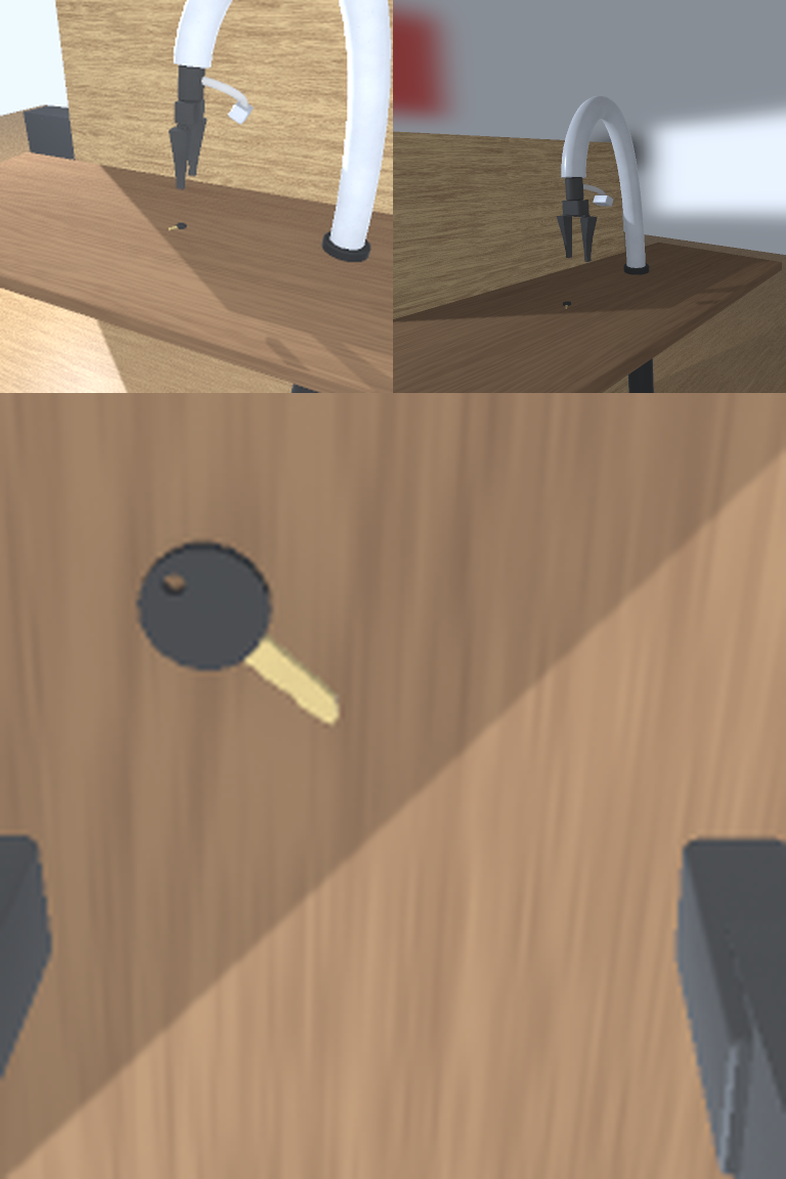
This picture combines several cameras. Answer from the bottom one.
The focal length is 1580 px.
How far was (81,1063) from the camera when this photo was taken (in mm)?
332

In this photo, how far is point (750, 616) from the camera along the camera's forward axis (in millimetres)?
279

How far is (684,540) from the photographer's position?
0.893 ft

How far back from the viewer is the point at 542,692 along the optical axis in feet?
0.942

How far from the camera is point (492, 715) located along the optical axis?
0.290m
